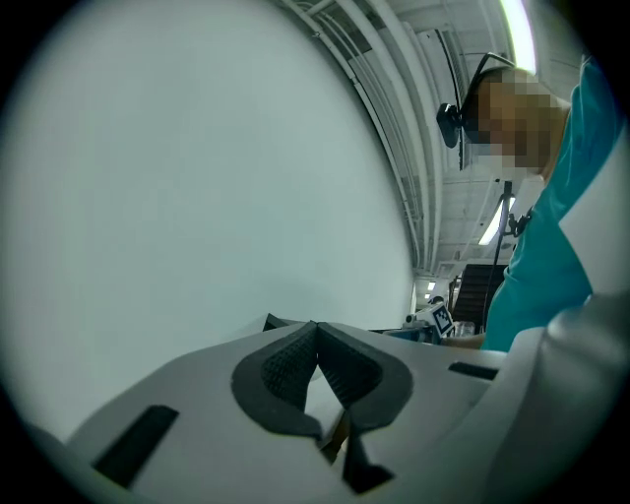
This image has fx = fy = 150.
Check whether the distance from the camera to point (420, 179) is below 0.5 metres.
no

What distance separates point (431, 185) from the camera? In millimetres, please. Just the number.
1361

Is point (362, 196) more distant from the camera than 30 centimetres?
yes

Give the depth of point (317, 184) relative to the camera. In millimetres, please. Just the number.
483

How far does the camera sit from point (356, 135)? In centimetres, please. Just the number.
76.5

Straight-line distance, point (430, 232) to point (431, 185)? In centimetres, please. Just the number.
106.7

